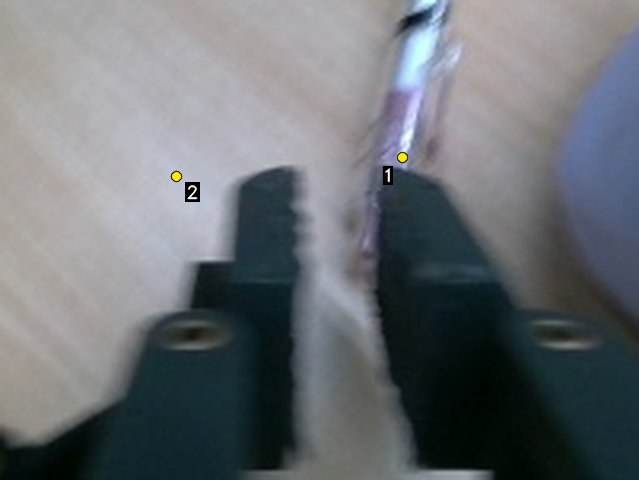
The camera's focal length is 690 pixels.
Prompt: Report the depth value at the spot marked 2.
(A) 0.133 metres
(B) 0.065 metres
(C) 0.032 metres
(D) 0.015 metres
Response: A

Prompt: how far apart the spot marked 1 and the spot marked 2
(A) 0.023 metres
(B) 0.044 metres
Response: B

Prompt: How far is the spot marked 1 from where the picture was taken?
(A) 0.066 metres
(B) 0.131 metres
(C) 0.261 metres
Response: B

